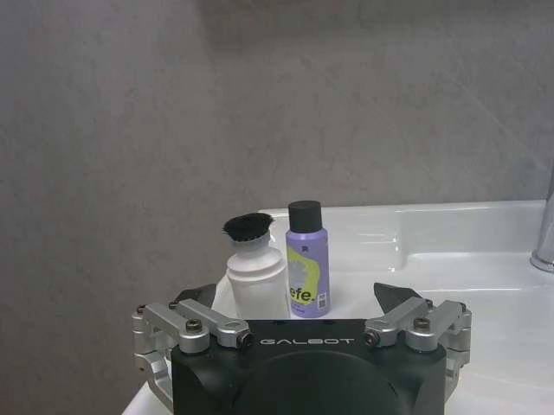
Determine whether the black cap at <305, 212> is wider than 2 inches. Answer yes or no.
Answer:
No
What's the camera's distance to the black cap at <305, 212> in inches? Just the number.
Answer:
13.4
